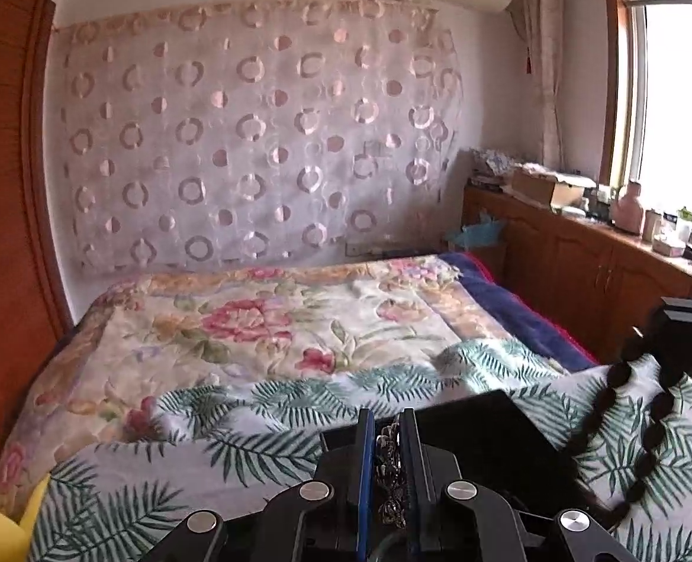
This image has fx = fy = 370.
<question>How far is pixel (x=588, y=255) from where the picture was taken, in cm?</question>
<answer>129.7cm.</answer>
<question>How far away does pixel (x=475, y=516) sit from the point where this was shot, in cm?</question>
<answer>6.2cm.</answer>
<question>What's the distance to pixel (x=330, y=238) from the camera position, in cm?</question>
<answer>208.6cm.</answer>
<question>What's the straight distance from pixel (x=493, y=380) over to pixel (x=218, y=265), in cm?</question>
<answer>165.3cm.</answer>
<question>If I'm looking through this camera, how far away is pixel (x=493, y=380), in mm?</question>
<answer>705mm.</answer>
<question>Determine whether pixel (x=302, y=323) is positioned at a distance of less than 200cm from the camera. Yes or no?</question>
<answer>Yes.</answer>
